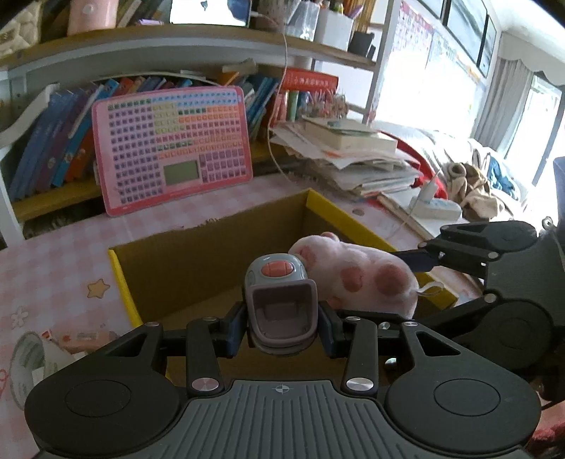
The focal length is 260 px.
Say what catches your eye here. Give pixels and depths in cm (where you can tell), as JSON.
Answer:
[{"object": "open yellow cardboard box", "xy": [118, 272], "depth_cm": 17.8}, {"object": "pink keyboard toy", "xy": [173, 150], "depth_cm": 45.0}, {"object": "clear cup", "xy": [39, 357]}, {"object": "plush", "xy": [357, 279], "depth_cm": 16.9}]

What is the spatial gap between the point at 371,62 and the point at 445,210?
472 millimetres

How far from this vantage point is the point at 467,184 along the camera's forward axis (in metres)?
1.406

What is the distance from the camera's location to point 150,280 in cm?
23.6

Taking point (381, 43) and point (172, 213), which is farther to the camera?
point (381, 43)

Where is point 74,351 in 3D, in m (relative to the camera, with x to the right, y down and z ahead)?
(-0.232, 0.119, 0.204)

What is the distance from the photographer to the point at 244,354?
0.870 ft

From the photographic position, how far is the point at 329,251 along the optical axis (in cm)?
18.6

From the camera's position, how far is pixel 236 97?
0.501 meters

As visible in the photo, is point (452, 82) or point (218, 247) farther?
point (452, 82)

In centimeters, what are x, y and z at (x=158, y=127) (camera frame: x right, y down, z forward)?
(-23.5, -21.6, 41.9)

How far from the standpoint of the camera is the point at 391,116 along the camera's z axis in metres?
1.253

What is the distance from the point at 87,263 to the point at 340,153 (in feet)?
1.711

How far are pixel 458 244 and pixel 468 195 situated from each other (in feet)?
5.461

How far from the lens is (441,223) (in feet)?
1.846

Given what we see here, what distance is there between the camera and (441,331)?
0.111m

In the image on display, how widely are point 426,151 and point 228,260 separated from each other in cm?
139.3

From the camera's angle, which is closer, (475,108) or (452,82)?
(452,82)
